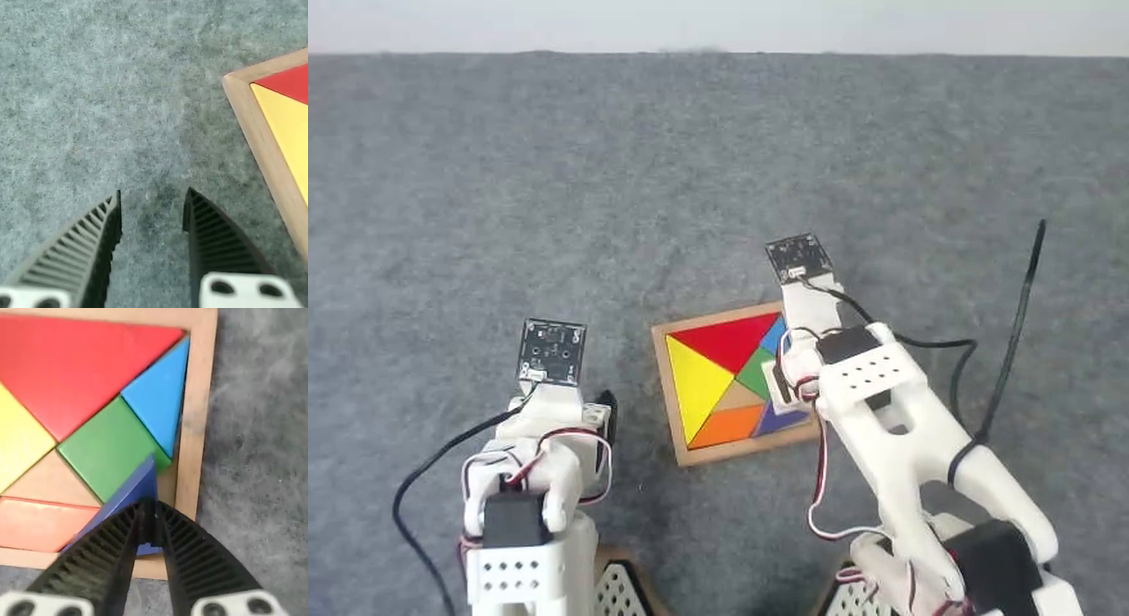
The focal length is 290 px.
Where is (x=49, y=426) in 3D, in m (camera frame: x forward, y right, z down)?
(0.124, -0.044, -0.015)

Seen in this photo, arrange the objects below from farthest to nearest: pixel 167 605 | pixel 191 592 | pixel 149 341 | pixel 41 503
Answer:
pixel 167 605 → pixel 41 503 → pixel 149 341 → pixel 191 592

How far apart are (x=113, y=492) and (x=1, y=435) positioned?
5.3 centimetres

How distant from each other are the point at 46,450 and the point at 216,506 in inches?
3.18

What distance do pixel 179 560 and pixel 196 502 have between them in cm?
3.9

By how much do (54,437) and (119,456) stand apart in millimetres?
29

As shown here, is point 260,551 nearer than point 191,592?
No

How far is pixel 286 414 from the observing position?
0.126 metres

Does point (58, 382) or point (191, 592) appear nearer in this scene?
point (191, 592)

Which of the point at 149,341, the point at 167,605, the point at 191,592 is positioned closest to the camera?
the point at 191,592

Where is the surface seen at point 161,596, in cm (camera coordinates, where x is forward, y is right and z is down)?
(15.3, 0.4, 7.0)

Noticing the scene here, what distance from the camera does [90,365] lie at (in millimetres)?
117

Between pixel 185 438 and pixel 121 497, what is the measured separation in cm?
3.6

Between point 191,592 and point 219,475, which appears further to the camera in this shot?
point 219,475

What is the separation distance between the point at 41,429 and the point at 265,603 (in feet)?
0.340

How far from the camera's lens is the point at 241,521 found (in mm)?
139

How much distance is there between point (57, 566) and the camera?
3.39 inches

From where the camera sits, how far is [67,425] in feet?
0.405

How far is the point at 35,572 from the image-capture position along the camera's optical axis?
0.155 m

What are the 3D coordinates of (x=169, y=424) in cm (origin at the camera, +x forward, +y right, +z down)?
(12.1, 0.6, -1.6)

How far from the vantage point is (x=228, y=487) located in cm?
13.6

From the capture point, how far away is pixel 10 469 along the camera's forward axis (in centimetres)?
13.0

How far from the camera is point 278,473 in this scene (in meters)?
0.132
